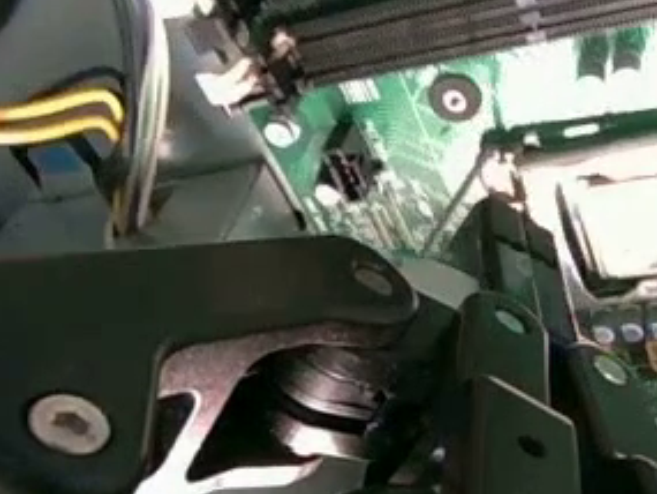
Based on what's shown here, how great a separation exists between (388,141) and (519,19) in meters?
0.049

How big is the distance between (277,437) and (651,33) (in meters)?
0.115

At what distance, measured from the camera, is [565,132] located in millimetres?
198

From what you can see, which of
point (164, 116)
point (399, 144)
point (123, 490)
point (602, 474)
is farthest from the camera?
point (164, 116)

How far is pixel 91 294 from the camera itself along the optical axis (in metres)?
0.093

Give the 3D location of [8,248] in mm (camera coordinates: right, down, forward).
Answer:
(-88, 1, 264)

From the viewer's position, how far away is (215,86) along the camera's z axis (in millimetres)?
193

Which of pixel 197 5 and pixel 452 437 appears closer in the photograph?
pixel 452 437

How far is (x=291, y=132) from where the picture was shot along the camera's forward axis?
21.8cm

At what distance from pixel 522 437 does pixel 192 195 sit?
16.5cm

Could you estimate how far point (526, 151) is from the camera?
0.201 metres

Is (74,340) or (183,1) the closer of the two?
(74,340)

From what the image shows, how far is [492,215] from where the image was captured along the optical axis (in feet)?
0.513

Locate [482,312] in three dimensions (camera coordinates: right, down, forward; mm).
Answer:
(21, 9, 122)

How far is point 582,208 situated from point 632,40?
0.041 meters

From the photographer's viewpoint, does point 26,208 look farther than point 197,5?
Yes

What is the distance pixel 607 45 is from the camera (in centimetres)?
18.1

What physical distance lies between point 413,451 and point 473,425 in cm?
2.1

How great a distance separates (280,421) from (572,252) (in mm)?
121

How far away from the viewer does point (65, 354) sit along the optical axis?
0.083 m

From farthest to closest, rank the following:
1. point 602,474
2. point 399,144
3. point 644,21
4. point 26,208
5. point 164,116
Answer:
1. point 26,208
2. point 164,116
3. point 399,144
4. point 644,21
5. point 602,474

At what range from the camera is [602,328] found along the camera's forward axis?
0.225 metres

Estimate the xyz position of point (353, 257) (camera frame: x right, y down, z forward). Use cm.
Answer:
(0.4, 0.2, 12.3)
